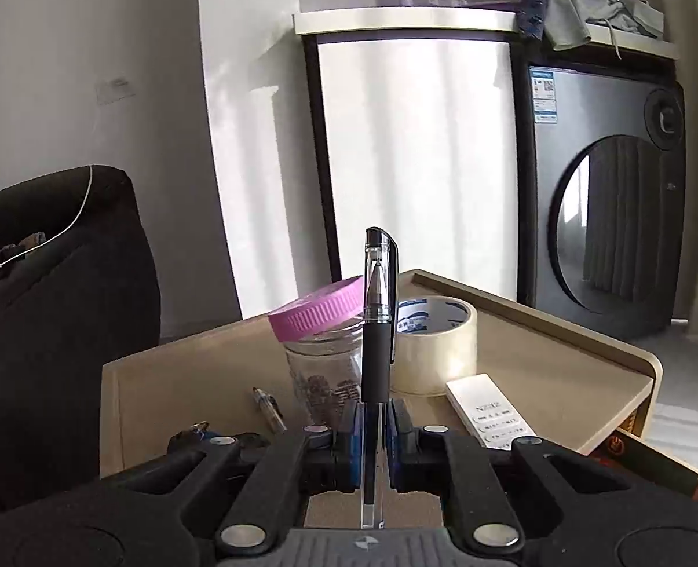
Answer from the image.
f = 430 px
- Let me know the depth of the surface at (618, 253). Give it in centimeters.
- It's roughly 101.9 centimeters from the lens.
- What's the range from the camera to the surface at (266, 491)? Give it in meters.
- Its depth is about 0.069 meters.
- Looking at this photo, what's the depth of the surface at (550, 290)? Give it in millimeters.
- Around 1029 millimeters.
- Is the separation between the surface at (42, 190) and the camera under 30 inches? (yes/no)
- No.
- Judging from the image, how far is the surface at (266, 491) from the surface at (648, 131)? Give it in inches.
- It's about 49.8 inches.
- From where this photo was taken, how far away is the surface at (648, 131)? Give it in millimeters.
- It's roughly 916 millimeters from the lens.
